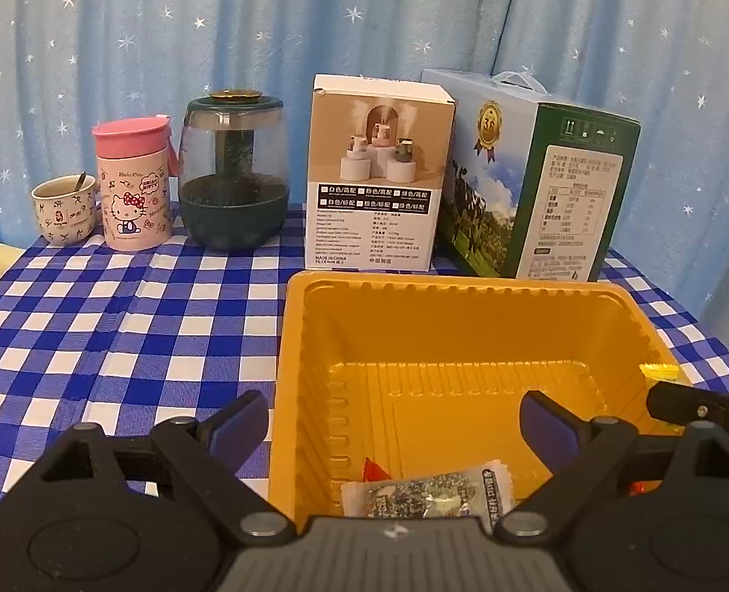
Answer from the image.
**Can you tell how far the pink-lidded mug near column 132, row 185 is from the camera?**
0.424 metres

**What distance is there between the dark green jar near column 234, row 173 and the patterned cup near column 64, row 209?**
0.215 metres

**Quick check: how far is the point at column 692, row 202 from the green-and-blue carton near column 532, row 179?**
0.579 metres

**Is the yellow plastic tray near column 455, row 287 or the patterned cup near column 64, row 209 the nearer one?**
The yellow plastic tray

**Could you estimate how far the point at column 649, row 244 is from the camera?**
0.733 metres

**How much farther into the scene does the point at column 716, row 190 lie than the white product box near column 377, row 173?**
0.232 metres

